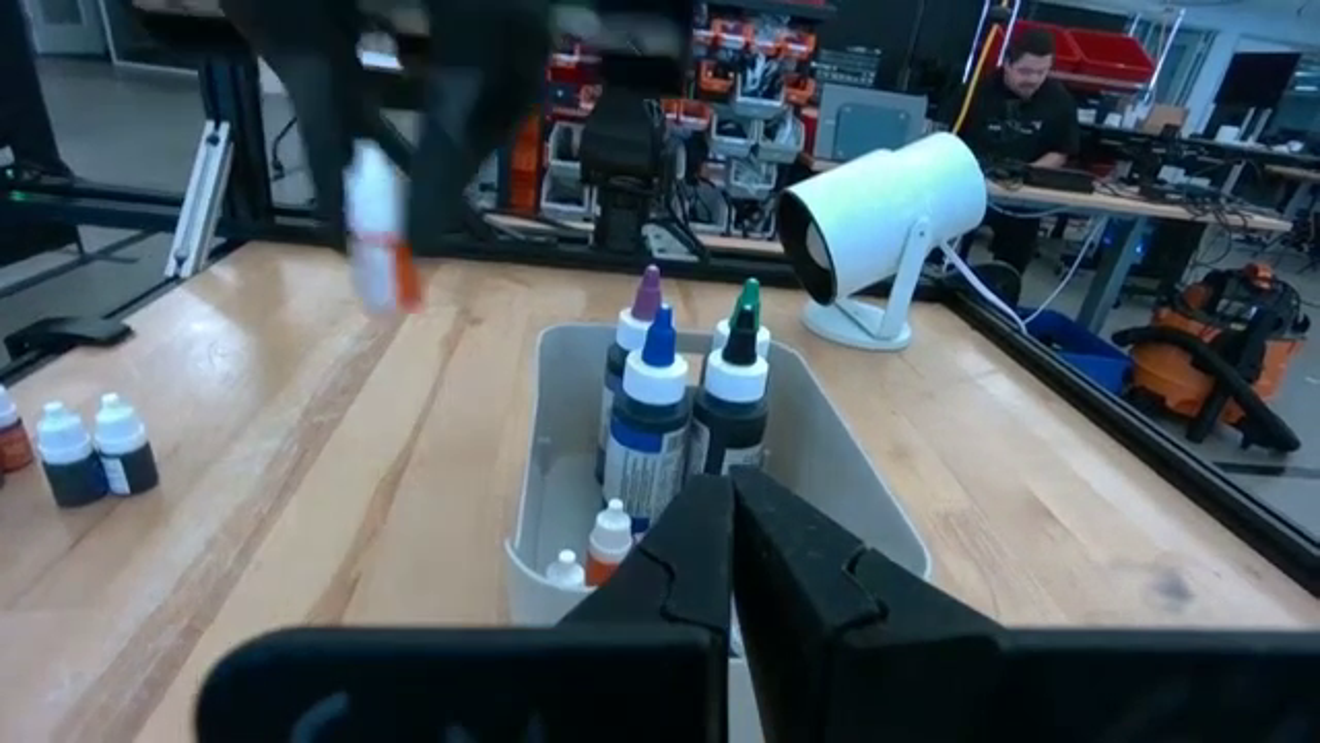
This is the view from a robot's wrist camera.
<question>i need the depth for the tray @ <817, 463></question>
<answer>32.1 centimeters or so.</answer>
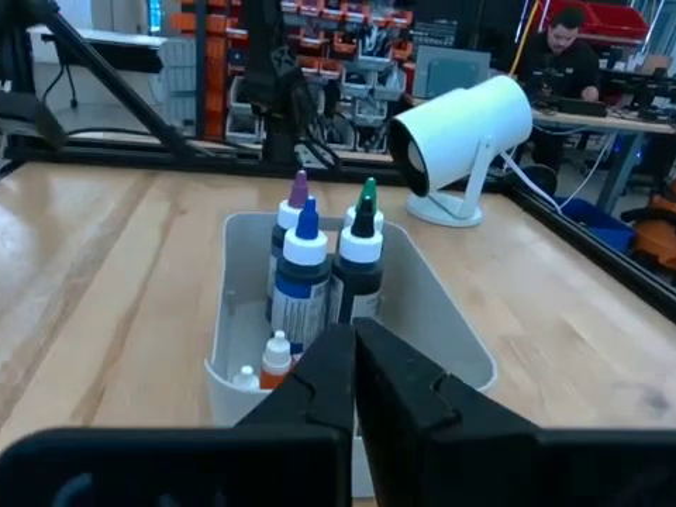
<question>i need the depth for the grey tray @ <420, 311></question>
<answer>31.6 centimeters or so.</answer>
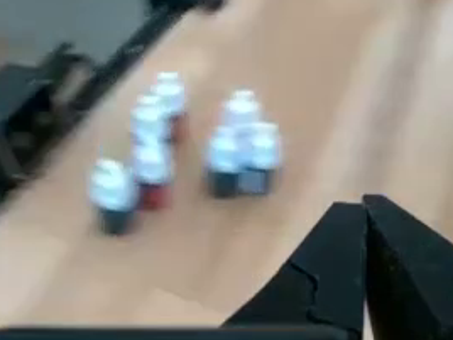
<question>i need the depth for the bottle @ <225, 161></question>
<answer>29.0 centimeters or so.</answer>
